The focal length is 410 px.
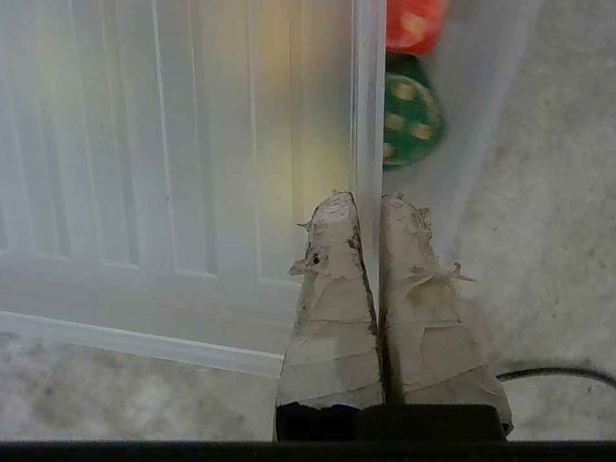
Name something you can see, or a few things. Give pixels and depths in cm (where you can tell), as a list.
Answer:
- black cable [596, 374]
- red die [412, 22]: 20.0 cm
- box wall [483, 96]: 24.6 cm
- green die [409, 115]: 22.0 cm

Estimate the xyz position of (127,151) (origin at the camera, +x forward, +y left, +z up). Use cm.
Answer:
(23.6, 10.1, 4.5)

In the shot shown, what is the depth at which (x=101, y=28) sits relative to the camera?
215 millimetres

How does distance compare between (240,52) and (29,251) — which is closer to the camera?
(240,52)

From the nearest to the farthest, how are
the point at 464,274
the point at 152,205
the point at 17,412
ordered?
the point at 152,205 < the point at 464,274 < the point at 17,412

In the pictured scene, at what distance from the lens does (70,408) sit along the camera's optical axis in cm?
37.2

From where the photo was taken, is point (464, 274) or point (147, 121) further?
point (464, 274)

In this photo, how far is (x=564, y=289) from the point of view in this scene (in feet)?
0.96

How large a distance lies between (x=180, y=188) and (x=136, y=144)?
0.03m

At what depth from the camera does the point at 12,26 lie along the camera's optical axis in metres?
0.23

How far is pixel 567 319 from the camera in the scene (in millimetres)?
304

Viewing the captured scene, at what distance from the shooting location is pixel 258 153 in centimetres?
22.2

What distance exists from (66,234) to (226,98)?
138mm

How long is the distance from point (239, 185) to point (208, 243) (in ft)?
0.13

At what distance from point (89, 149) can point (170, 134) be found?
0.05 m

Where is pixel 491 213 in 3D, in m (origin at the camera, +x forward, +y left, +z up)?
(0.276, -0.125, 0.012)

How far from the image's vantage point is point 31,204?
260 millimetres

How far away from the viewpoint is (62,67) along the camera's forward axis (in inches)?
8.86
